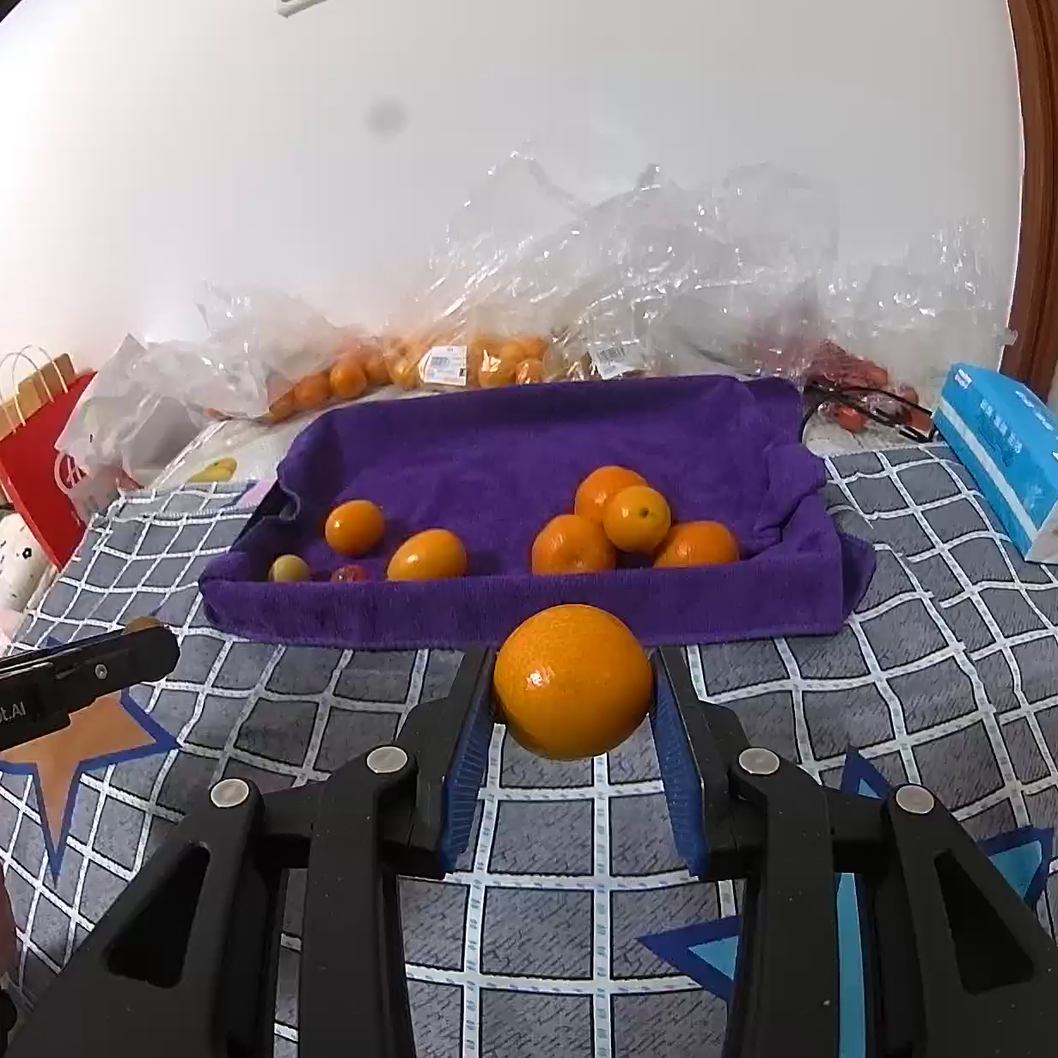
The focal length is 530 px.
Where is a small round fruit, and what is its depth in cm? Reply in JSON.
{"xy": [289, 569], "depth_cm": 26.6}
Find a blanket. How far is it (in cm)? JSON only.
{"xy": [950, 681], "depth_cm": 18.4}
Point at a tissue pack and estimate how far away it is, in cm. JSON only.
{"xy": [1028, 474], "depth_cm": 23.1}
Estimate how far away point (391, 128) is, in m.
0.410
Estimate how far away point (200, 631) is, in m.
0.255
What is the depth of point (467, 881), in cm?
15.4
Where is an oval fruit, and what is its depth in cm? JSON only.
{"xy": [426, 556], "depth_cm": 25.6}
